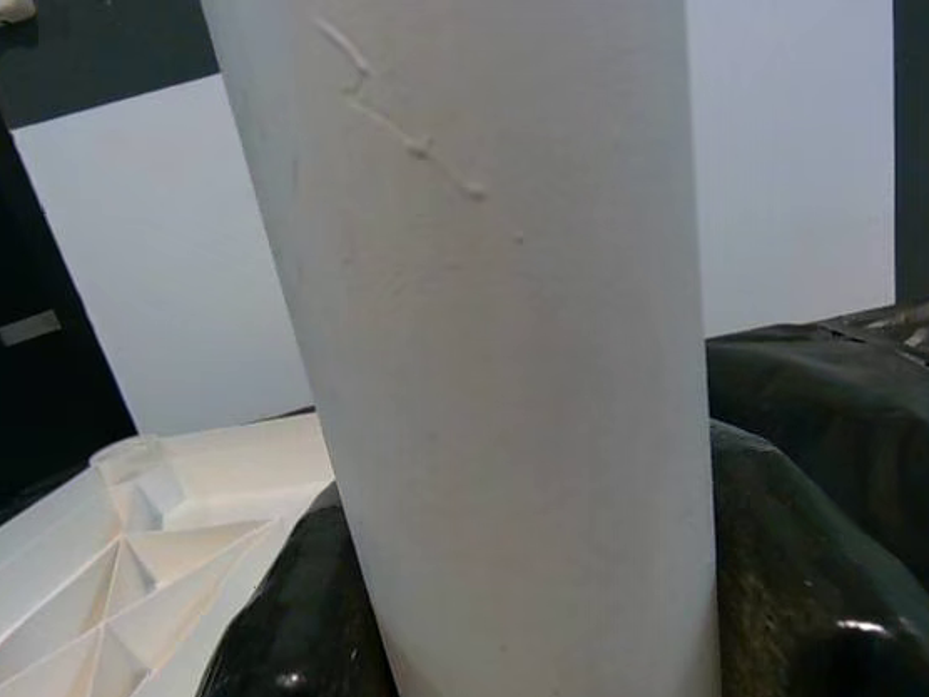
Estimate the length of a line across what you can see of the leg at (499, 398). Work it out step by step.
Real size ≈ 3.5 cm
Endpoints: (320, 414), (706, 381)
Size in pixels = √((706 − 320)² + (414 − 381)²) = 387 px
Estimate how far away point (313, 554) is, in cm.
6.5
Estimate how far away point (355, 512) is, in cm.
6.3
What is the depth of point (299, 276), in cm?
5.8
